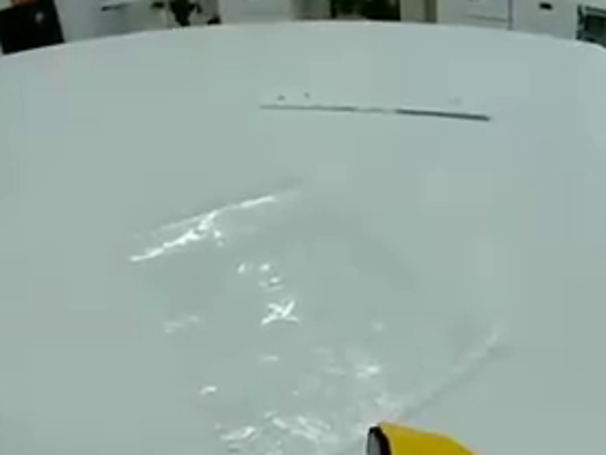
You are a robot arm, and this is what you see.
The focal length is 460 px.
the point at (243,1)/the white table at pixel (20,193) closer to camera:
white table at pixel (20,193)
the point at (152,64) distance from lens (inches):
34.4
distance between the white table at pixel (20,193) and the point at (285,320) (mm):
343
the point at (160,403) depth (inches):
9.1
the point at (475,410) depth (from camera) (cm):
22.4
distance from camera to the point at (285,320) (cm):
28.4
